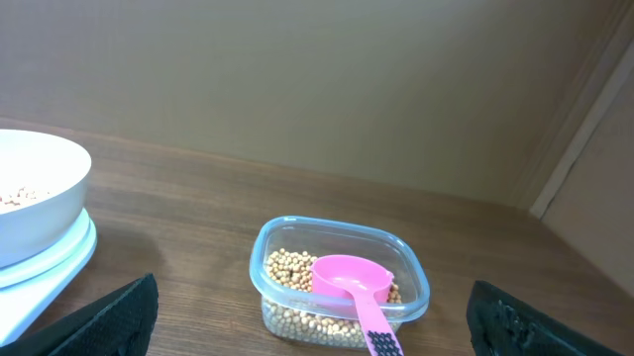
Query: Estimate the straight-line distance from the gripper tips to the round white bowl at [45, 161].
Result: 0.371 m
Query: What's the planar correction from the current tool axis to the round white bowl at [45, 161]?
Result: 0.282 m left, 0.052 m down
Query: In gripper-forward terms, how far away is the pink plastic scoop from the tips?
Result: 0.182 m
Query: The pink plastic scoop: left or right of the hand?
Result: right
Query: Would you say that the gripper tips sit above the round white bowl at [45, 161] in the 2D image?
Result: no
